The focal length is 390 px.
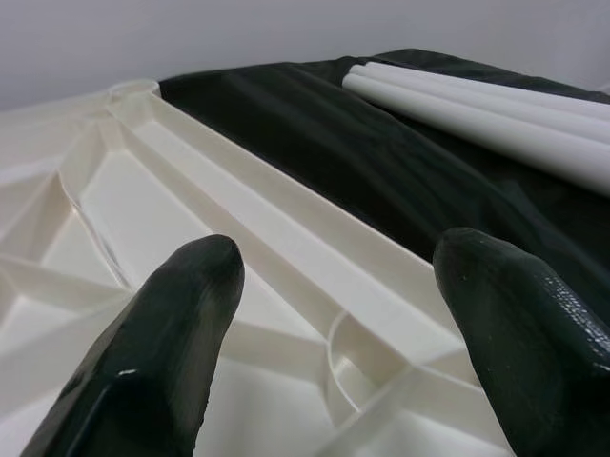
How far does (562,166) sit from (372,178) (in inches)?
6.47

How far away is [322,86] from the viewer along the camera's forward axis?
1.429 feet

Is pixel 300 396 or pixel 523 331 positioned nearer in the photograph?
pixel 523 331

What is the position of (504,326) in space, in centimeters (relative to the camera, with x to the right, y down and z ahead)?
(3.6, 1.8, 7.1)

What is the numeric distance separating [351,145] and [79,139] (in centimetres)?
22.0

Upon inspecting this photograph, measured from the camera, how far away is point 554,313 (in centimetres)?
6.1

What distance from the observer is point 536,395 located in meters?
0.064

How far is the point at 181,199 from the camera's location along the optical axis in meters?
0.275

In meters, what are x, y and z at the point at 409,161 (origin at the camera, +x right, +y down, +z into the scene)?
(0.080, -0.053, 0.312)

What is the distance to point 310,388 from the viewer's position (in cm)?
16.5

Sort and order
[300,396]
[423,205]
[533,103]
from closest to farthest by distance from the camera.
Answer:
[300,396]
[423,205]
[533,103]

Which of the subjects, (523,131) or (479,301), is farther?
(523,131)

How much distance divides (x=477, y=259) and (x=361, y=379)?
0.339ft

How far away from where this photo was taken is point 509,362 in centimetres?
7.0

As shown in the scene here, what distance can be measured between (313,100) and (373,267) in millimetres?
251

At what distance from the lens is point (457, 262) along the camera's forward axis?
8.8 centimetres

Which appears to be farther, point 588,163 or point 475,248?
point 588,163

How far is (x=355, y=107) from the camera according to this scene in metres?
0.390

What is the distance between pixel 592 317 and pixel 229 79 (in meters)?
0.460

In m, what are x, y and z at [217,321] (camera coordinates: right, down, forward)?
(-0.020, 0.020, 0.082)

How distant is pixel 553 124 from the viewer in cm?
33.1

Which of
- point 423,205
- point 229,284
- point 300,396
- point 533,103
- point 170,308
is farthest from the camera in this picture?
point 533,103

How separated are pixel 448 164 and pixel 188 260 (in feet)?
0.866
